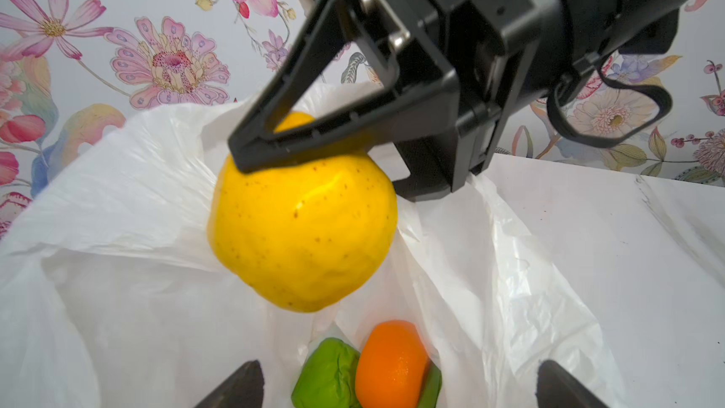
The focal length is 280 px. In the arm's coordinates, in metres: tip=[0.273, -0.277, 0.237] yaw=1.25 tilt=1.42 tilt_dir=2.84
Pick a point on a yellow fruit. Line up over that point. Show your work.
Yellow fruit: pixel (301, 225)
Where the gripper would land: below the picture
Offset right in the picture ≈ -0.025 m
Offset up in the picture ≈ 0.030 m
Picture right, in the arm's axes = (cos(yaw), sin(yaw)) = (cos(1.25), sin(1.25)) = (0.315, 0.949)
Picture up, in the arm's axes = (-sin(yaw), cos(yaw)) = (-0.949, 0.315)
Move = offset right · picture right + offset up · picture up = -0.025 · (0.315, 0.949) + 0.030 · (-0.949, 0.315) = (-0.036, -0.014) m
New position = tip + move = (0.273, -0.277) + (-0.036, -0.014) = (0.237, -0.291) m
Length of the move = √((-0.036)² + (-0.014)²) = 0.039 m
Lined up before moving (within 0.02 m)? 0.039 ≥ 0.02, so no
